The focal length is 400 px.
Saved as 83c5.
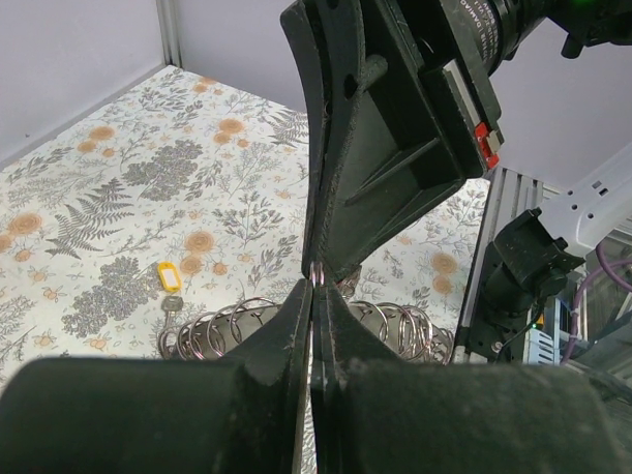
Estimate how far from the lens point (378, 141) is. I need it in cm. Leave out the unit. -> 16.9
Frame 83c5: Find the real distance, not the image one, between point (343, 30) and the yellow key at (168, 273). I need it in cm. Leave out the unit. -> 44.2
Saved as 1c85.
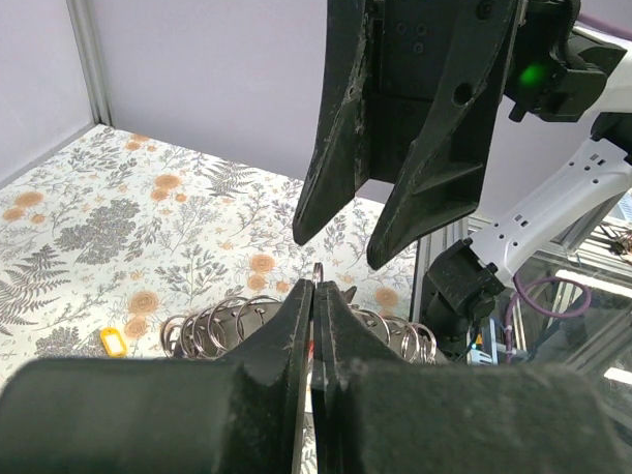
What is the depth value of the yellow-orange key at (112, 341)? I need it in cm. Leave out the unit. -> 50.2
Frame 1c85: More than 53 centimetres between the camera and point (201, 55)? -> yes
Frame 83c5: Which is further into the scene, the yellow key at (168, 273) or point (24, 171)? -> point (24, 171)
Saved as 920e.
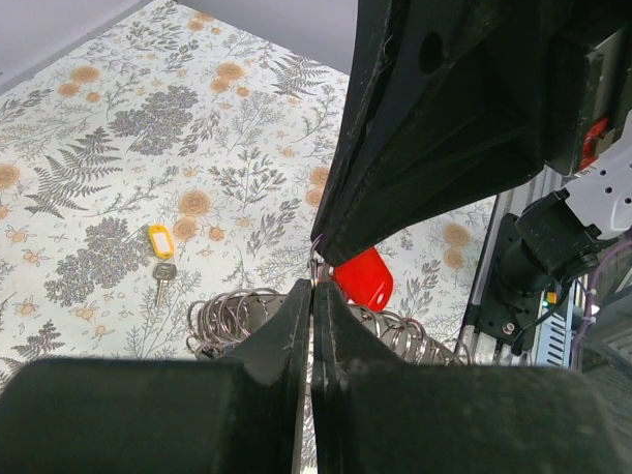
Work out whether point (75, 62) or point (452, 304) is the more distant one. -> point (75, 62)
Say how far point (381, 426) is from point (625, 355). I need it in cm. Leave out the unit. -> 120.3
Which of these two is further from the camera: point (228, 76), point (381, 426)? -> point (228, 76)
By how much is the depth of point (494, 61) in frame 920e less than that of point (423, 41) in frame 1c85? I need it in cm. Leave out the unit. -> 7.6
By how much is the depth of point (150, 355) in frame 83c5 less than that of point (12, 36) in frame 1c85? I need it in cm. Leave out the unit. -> 20.3
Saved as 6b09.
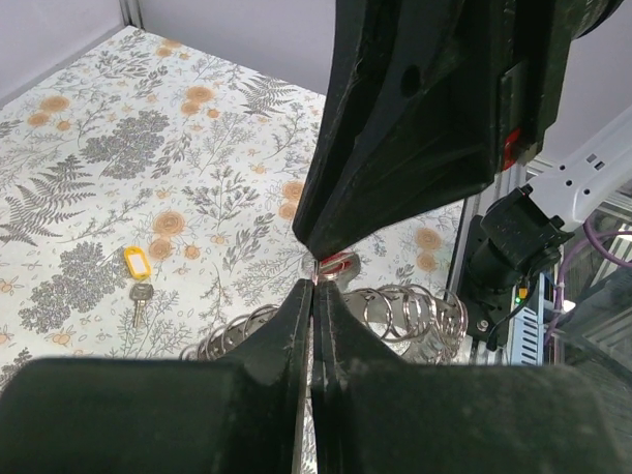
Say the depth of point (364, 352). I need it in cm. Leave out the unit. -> 8.2
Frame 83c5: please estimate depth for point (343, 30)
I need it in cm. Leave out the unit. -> 14.7
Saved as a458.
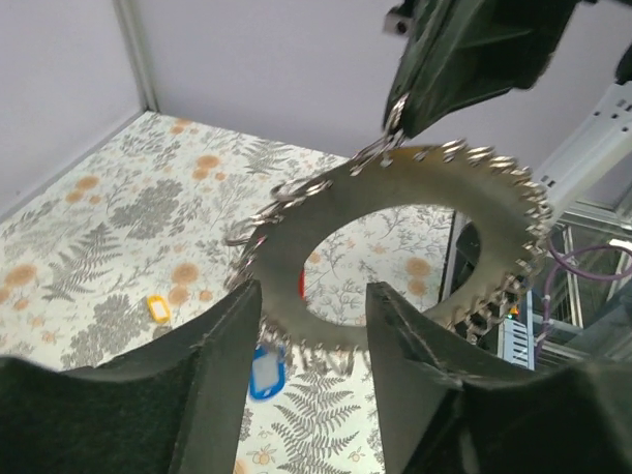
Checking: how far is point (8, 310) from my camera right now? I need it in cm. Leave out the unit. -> 54.7
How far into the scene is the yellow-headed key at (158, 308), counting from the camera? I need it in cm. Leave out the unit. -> 55.2
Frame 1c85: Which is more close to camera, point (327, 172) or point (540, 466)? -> point (540, 466)
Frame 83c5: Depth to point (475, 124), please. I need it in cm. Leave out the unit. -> 16.2
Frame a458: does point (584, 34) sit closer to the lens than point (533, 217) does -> no
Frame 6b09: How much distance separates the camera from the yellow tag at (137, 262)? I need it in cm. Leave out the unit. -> 48.2
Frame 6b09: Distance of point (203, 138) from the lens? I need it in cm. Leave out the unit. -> 63.0
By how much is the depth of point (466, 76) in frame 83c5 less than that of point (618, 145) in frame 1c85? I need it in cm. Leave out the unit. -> 28.0
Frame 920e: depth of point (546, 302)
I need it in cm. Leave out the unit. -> 51.3
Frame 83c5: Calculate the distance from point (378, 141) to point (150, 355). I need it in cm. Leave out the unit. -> 39.7
